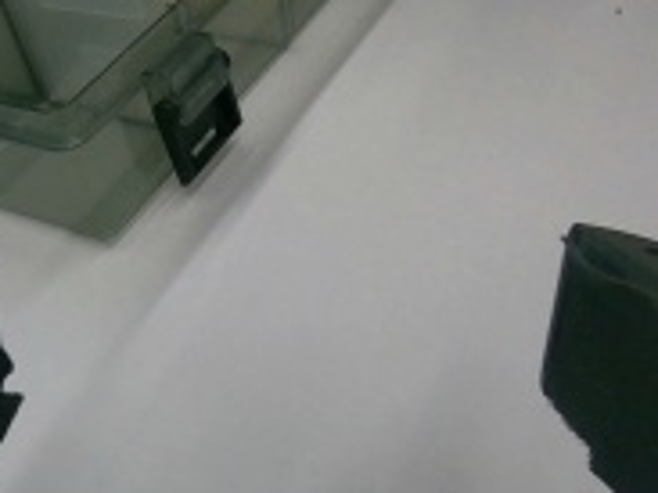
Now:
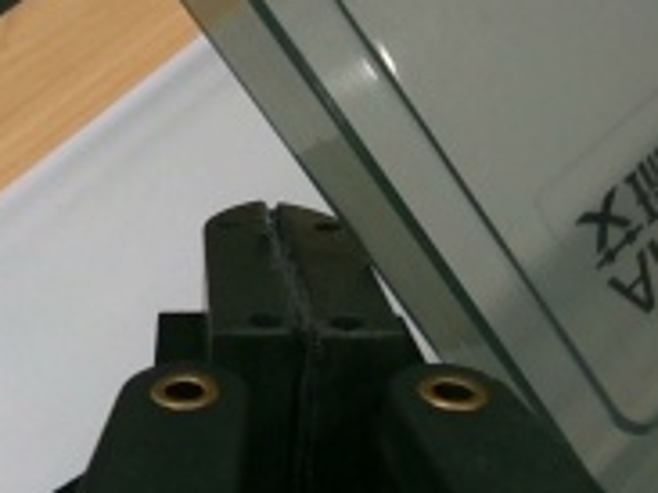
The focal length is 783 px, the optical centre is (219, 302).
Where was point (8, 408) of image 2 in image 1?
out of view
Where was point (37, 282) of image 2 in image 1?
out of view
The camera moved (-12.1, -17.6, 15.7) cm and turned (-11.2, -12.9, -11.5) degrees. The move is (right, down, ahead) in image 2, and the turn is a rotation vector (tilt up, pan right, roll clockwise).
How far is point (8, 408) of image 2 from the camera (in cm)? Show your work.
Match in image 1: out of view, so can't triangulate
Depth by eye ≈ 16.4 cm
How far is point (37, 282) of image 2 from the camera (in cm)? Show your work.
Match in image 1: out of view, so can't triangulate
Depth by eye ≈ 18.1 cm
